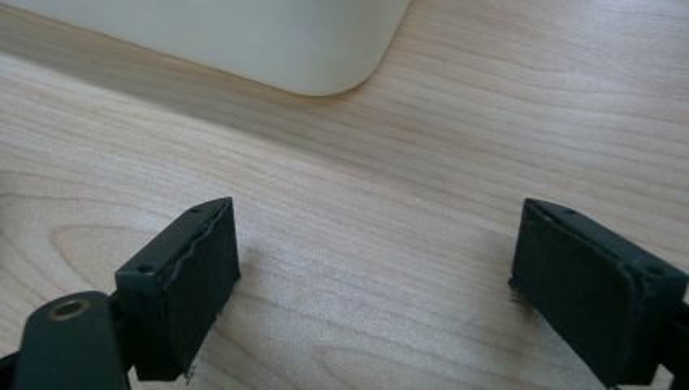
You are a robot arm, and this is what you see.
Tell me the distance from the viewpoint to the point at column 187, row 299. (Unit: centimetres) 6.5
I want to know how far the point at column 675, row 262 is from the white box seen at column 268, row 41. (Unit: centimetres) 13.8
The white box seen at column 268, row 41 is less than 20 centimeters from camera, true? Yes or no? Yes
From this vantage point, how far off is the point at column 675, row 262? (Unit: centimetres) 10.2
